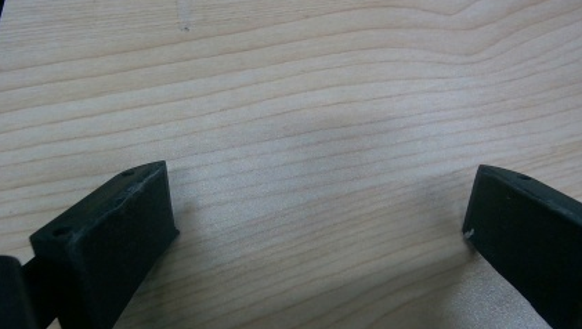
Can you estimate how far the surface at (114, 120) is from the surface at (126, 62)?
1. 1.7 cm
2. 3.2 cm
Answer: 2
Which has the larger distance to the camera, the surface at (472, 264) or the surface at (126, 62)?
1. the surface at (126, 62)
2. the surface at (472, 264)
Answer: 1
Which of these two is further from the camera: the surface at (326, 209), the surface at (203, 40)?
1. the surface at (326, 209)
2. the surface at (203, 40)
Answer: 2
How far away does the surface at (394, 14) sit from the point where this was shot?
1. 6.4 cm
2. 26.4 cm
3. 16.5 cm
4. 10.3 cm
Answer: 3
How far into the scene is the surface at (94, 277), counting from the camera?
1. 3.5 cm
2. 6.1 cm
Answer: 2
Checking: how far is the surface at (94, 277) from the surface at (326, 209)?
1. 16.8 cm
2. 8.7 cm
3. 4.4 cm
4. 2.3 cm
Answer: 2
